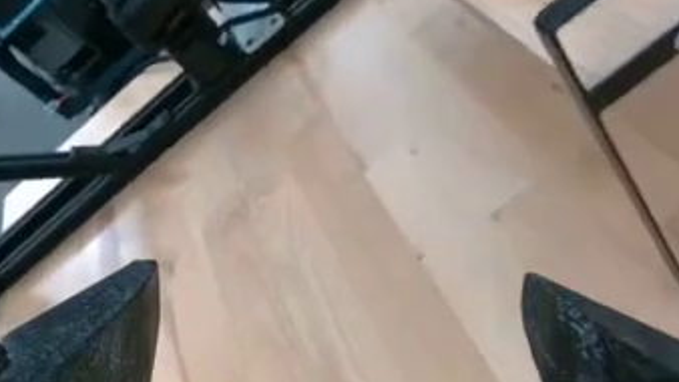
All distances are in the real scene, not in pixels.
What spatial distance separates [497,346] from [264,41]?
1.260ft

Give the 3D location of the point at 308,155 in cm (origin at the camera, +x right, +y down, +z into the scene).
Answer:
(-2.6, -2.9, 52.7)

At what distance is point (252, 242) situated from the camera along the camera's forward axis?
50.8cm

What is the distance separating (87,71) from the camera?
2796mm

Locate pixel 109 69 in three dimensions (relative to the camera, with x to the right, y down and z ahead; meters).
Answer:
(-1.033, -0.545, 2.815)

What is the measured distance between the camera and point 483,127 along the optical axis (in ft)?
1.448

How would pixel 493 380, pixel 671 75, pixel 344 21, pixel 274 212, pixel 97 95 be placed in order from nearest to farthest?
pixel 493 380, pixel 671 75, pixel 274 212, pixel 344 21, pixel 97 95

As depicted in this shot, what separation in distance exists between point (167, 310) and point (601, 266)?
0.327 meters

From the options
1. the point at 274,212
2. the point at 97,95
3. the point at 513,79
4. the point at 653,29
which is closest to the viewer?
the point at 653,29

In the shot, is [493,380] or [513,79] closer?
[493,380]

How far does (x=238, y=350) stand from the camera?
17.87 inches

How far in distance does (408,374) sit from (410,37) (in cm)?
27.9

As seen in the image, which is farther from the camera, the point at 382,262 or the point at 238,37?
the point at 238,37

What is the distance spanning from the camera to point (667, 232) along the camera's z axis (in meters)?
0.340

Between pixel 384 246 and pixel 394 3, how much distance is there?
24.4 cm

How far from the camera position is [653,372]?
0.254ft

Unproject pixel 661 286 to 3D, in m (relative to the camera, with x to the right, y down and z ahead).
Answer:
(0.153, 0.045, 0.329)

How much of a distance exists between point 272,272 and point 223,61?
0.245 metres

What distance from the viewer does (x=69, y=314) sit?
0.081m

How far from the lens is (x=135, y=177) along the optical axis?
26.07 inches

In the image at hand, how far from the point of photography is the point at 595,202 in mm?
370

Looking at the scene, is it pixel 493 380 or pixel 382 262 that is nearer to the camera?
pixel 493 380

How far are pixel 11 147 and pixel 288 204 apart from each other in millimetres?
3239
